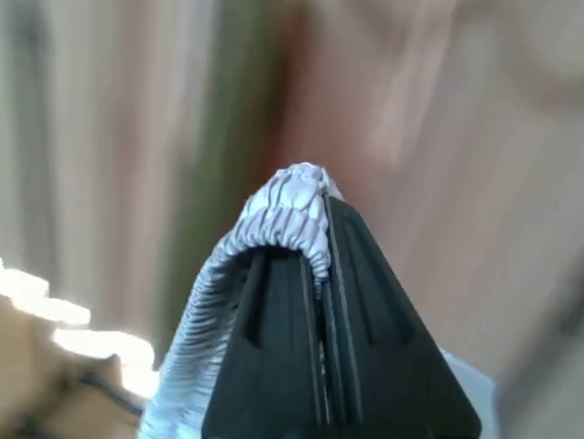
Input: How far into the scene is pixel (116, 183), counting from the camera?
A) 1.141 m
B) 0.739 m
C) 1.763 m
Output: B) 0.739 m
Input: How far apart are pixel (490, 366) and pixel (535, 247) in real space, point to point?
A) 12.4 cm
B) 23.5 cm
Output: B) 23.5 cm
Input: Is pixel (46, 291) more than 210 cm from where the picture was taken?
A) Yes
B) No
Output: B) No
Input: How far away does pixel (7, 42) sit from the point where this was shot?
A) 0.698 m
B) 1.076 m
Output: A) 0.698 m
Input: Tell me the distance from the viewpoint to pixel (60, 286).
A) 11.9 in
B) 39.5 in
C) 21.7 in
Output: B) 39.5 in
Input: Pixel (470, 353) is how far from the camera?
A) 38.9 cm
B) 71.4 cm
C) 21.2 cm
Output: B) 71.4 cm
